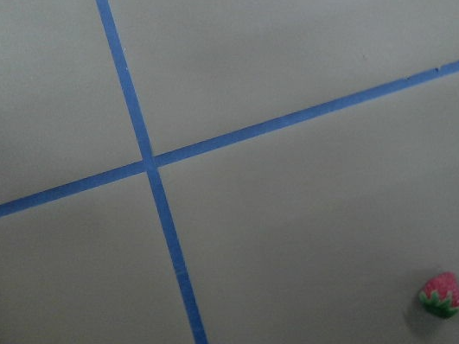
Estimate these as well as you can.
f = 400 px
### How far into the scene is the red strawberry at pixel x=441, y=300, counting from the camera?
Somewhere near 12.2 inches.

### Distance of the blue tape grid at pixel x=149, y=166 relative to the red strawberry at pixel x=441, y=300?
Approximately 10.1 inches.

### In this picture, how far from the camera is the blue tape grid at pixel x=149, y=166?
Estimated at 13.3 inches.

### Width of the red strawberry at pixel x=441, y=300 please.
Around 1.2 inches, I'd say.

